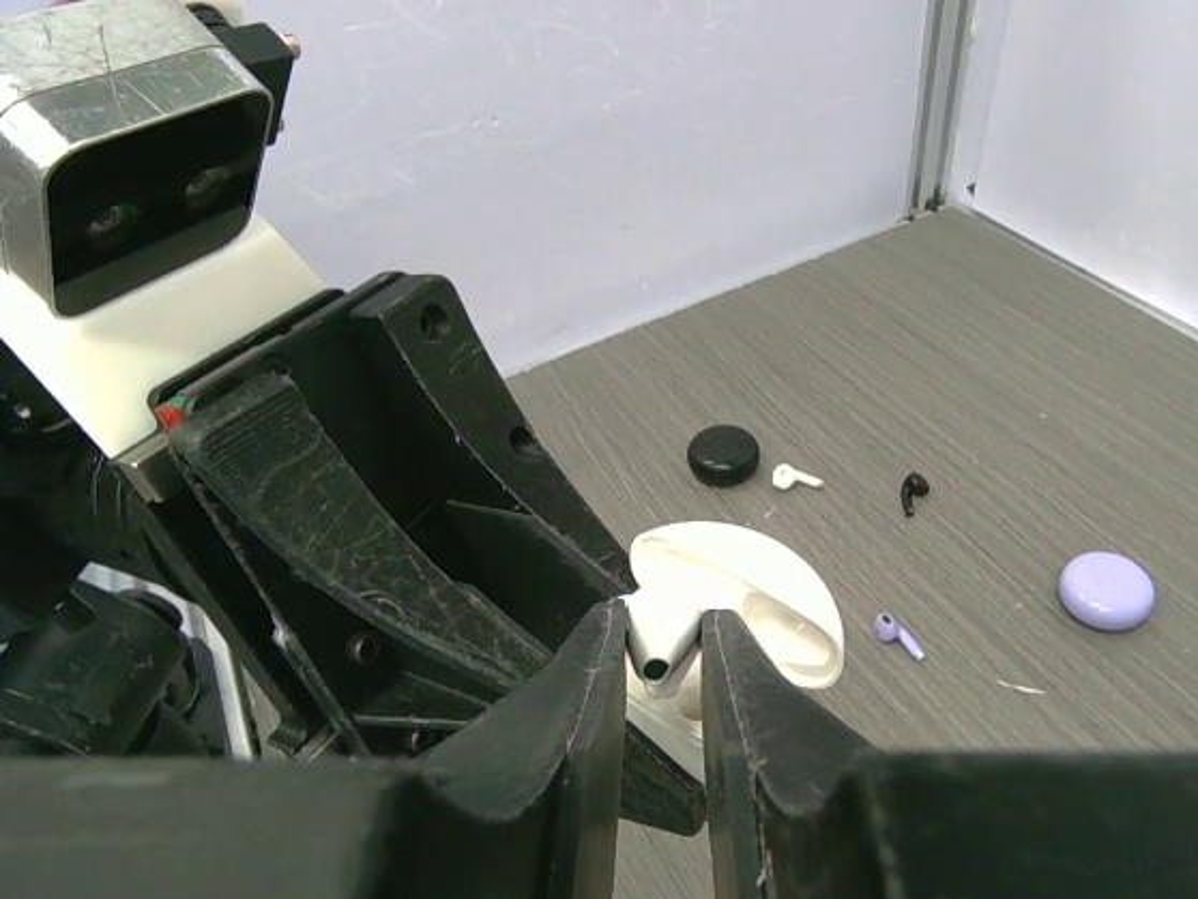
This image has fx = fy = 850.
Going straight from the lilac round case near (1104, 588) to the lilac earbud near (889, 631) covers 120 mm.
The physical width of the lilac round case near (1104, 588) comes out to 49 mm.
